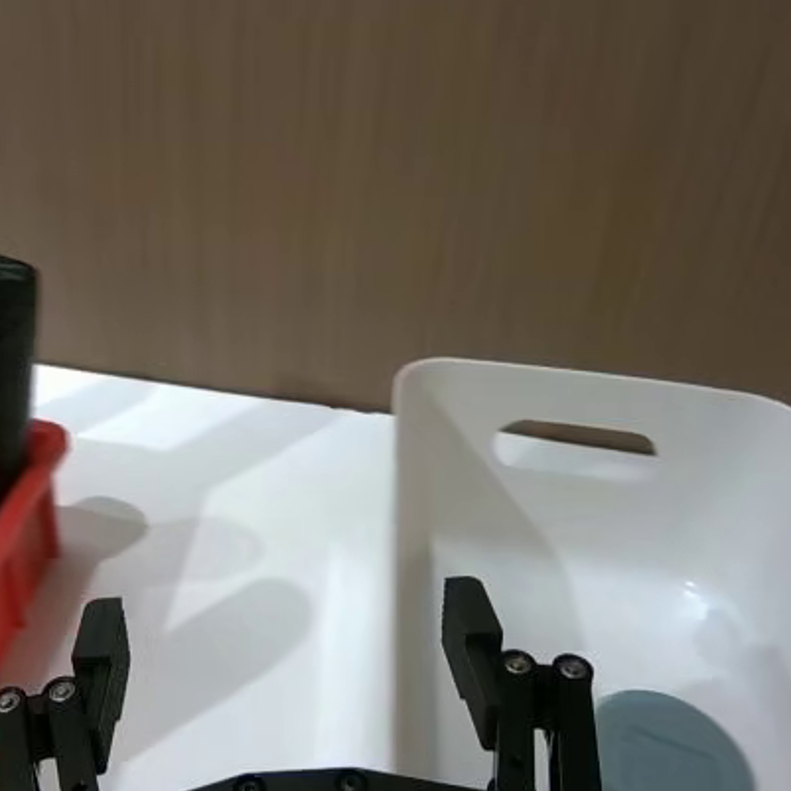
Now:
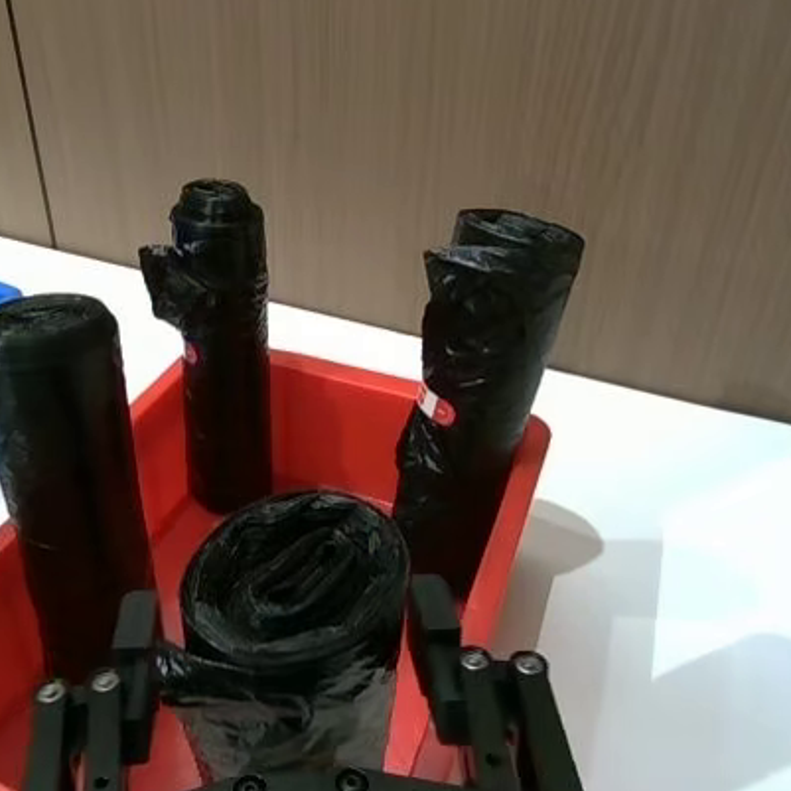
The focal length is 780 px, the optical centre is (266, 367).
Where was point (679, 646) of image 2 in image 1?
[193, 602]
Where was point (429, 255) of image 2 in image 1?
out of view
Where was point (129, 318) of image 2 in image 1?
out of view
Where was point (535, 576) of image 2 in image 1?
[81, 564]
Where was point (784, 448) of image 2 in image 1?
[315, 426]
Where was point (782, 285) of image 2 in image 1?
[293, 293]
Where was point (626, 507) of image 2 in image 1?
[177, 493]
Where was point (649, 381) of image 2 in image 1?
[219, 381]
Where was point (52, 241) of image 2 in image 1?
out of view
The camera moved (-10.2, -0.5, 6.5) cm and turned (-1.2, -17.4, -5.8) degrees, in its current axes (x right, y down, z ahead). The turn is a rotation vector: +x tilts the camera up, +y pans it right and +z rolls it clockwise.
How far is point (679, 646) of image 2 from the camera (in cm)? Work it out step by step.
In image 1: (193, 602)
Lens distortion: small
With the camera's turn undone = (193, 602) rotated by (1.2, 17.4, 5.8) degrees = (409, 591)
Shift in x = 409 − 679 = -270 px
Pixels from centre = 409 − 266 = 143 px
Depth = (focal length × move right − pixels from centre × move ahead) ÷ shift = (780 × (-10.2) − 143 × 6.5) ÷ (-270) = (-7956 − 929.5) ÷ (-270) = -8885.5 ÷ (-270) = 32.9 cm
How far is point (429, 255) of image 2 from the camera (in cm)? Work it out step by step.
In image 1: out of view, so can't triangulate
Depth by eye ≈ 28.2 cm
